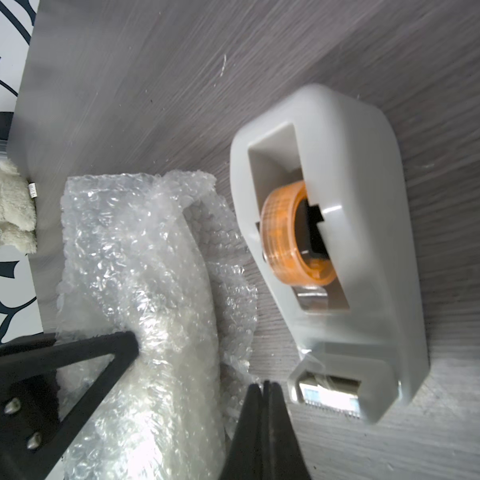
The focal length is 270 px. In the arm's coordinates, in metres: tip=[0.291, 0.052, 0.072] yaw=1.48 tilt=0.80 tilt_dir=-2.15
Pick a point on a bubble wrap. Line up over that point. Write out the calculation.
Bubble wrap: at (157, 254)
Going straight down, the gripper lands at: (308, 366)
Gap right in the picture ~ -0.099 m
Gap up in the picture ~ 0.035 m
Picture right, in the arm's axes = (cos(yaw), sin(yaw)) = (cos(1.48), sin(1.48)) = (0.091, 0.996)
Picture up, in the arm's axes = (-sin(yaw), cos(yaw)) = (-0.996, 0.091)
Move = gap right * picture right + gap up * picture up = -0.099 * (0.091, 0.996) + 0.035 * (-0.996, 0.091) = (-0.044, -0.095) m
Goal = tip + move = (0.291, 0.052) + (-0.044, -0.095) = (0.247, -0.043) m
Distance to move = sqrt((-0.044)**2 + (-0.095)**2) = 0.105 m
Lined up already (within 0.02 m)? 0.105 >= 0.02, so no
